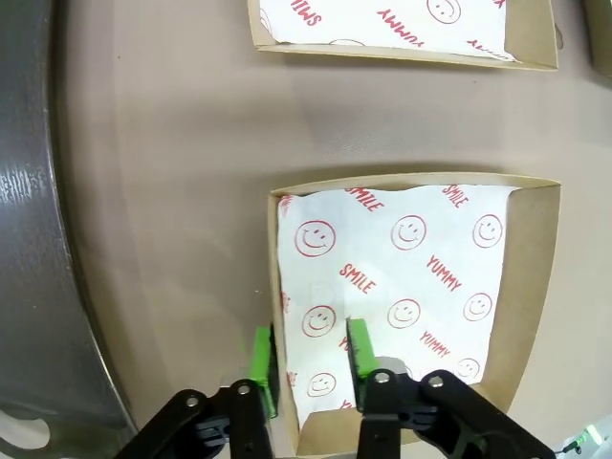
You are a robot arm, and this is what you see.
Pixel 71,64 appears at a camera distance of 127 mm.
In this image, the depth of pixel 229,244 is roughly 158 mm.
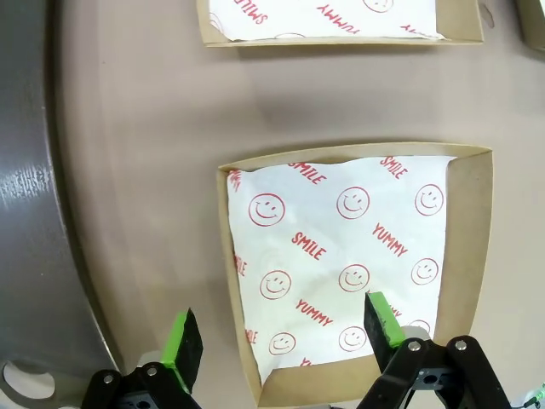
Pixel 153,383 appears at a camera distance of 79 mm.
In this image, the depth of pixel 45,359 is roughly 192 mm.
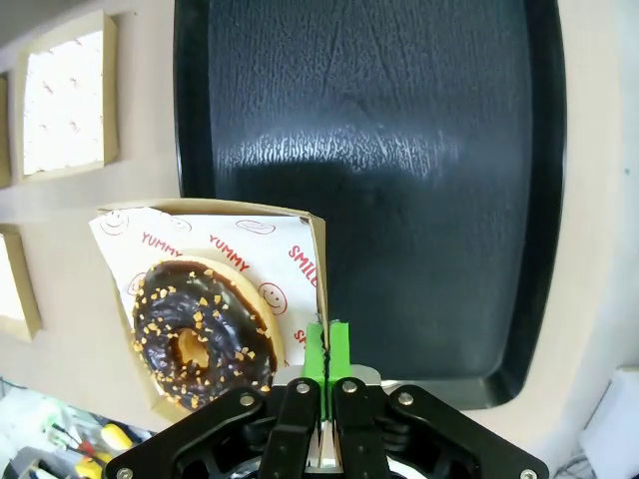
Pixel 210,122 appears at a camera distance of 263 mm.
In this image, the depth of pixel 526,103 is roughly 229 mm.
